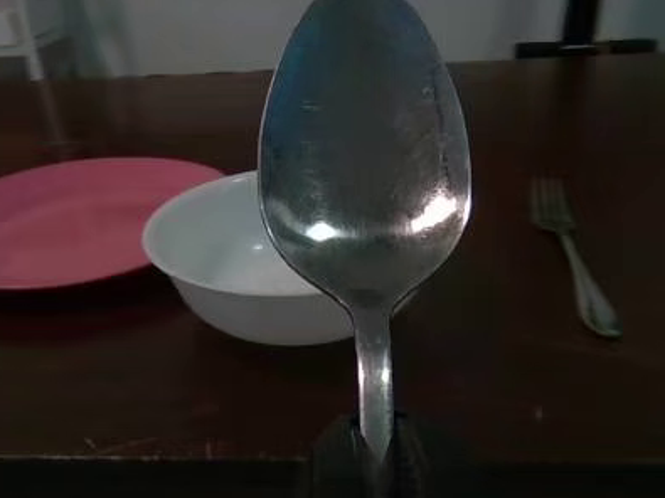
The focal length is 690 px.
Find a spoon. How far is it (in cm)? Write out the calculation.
Location: (366, 155)
Opposite edges: (265, 220), (467, 220)
Apparent span = 467 - 265 = 202 px
Actual span ≈ 3.8 cm
Depth = focal length × actual span / apparent span = 690 × 3.8 / 202 = 13.0 cm
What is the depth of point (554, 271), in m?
0.386
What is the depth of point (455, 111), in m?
0.134
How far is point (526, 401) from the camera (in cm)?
29.7
